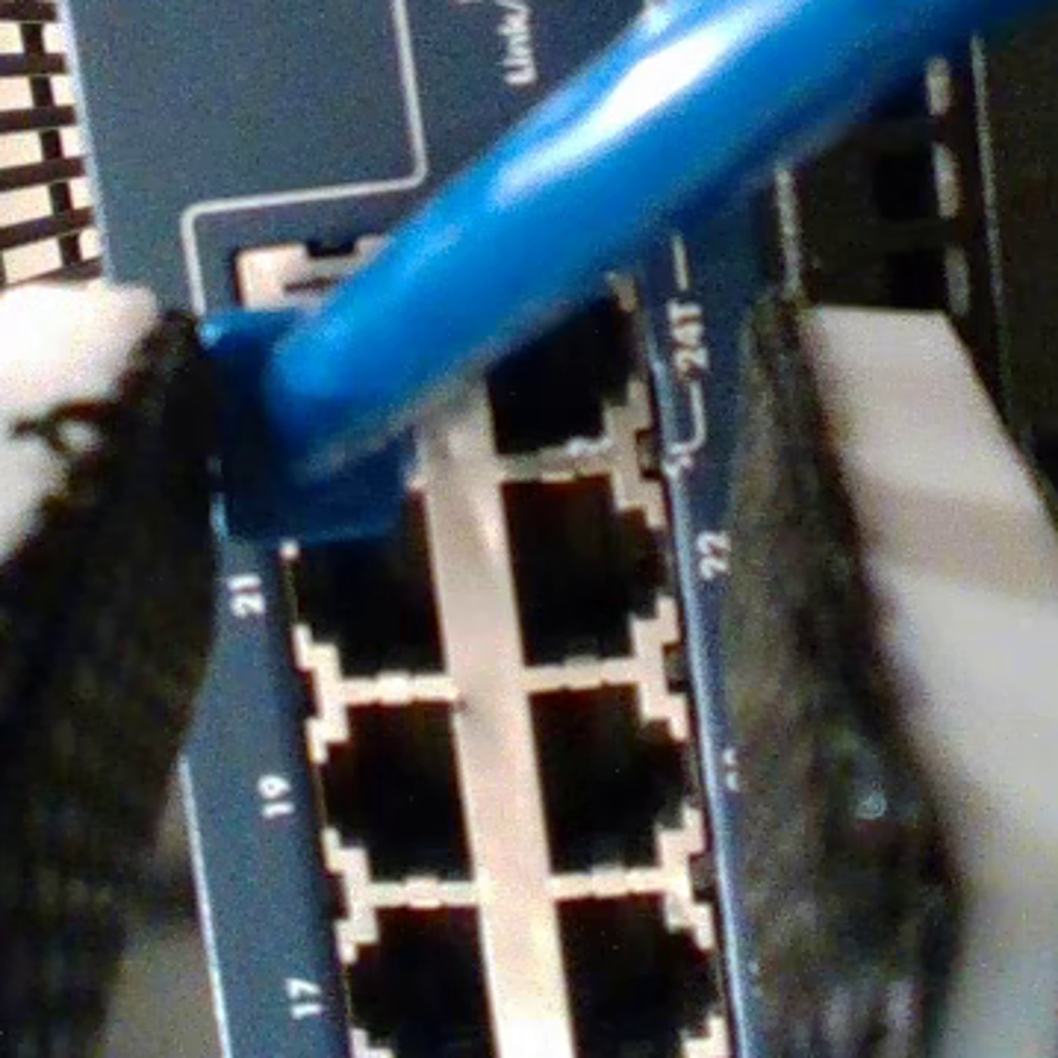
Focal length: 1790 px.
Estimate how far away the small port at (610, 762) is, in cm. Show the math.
Actual size: about 1.3 cm
Endpoints: (602, 689), (622, 865)
Size in pixels = sqrt((622 - 602)^2 + (865 - 689)^2) = 177 px
Depth = focal length * actual size / size in pixels = 1790 * 1.3 / 177 = 13.1 cm
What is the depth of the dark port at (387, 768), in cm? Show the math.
Actual size: about 1.2 cm
Endpoints: (379, 707), (403, 877)
Size in pixels = sqrt((403 - 379)^2 + (877 - 707)^2) = 172 px
Depth = focal length * actual size / size in pixels = 1790 * 1.2 / 172 = 12.5 cm
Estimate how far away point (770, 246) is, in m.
0.12
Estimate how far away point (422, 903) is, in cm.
13.2
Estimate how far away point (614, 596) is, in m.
0.13
